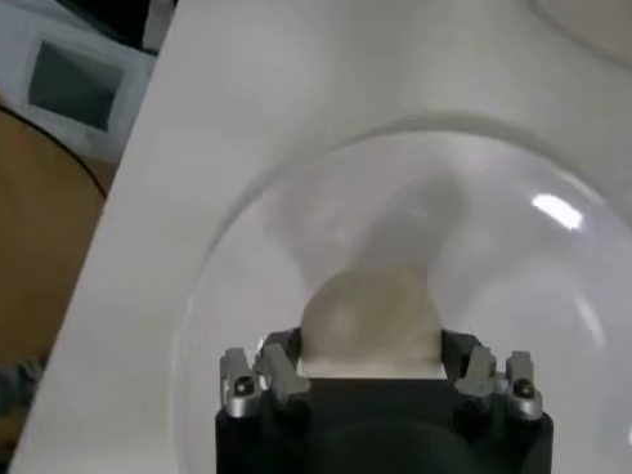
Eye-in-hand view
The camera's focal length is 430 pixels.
So which is further, pixel 0,379 or pixel 346,89? -> pixel 0,379
At what distance from the camera does pixel 76,83 appear? (in m) Just the number. -> 0.840
What's the depth of pixel 422,406 in this frame? (in m) Just the number. -> 0.148
Pixel 211,180 vs pixel 243,425, which is nearer the lens? -> pixel 243,425
Give me the depth of pixel 234,168. (in m) Just the number. -> 0.290
